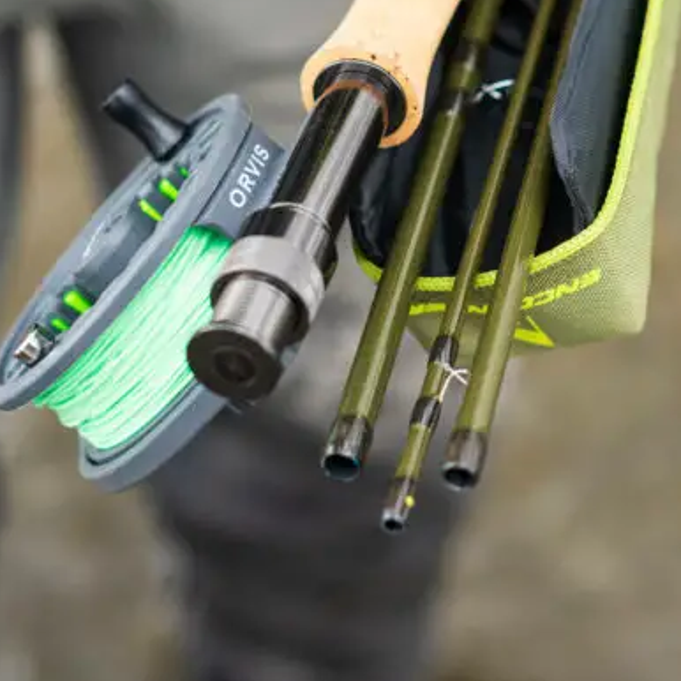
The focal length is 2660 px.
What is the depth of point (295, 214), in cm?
77.2
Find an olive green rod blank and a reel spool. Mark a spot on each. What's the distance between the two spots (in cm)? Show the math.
Olive green rod blank: at (477, 244), depth ≈ 81.8 cm
Reel spool: at (138, 290), depth ≈ 81.1 cm
Difference across the image ≈ 10.4 cm
Depth difference = 81.8 − 81.1 = 0.7 cm
Total distance = √(difference across the image² + depth difference²) = √(10.4² + 0.7²) = 10.4 cm
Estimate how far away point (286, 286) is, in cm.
75.6
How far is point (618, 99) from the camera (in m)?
0.861
